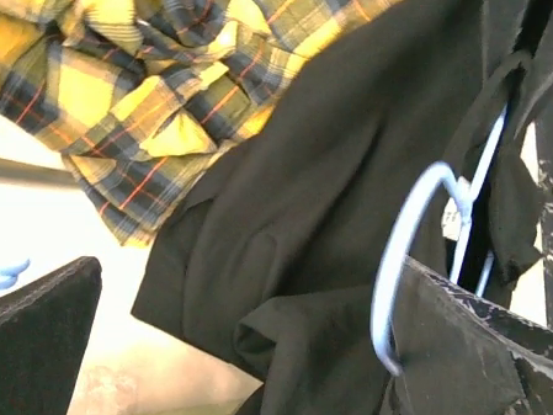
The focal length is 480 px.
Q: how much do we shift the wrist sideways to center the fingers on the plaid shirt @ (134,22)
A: Roughly 11.1 cm to the left for the plaid shirt @ (134,22).
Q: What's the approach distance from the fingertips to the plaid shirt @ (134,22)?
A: Around 32.1 cm forward.
